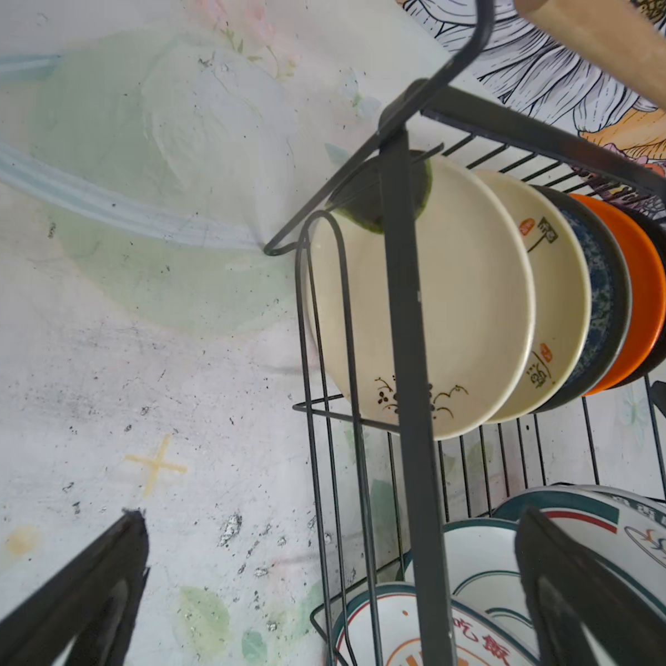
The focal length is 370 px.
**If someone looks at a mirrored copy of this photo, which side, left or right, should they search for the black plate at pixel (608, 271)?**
left

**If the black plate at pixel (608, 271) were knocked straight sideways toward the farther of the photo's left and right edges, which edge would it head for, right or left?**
left

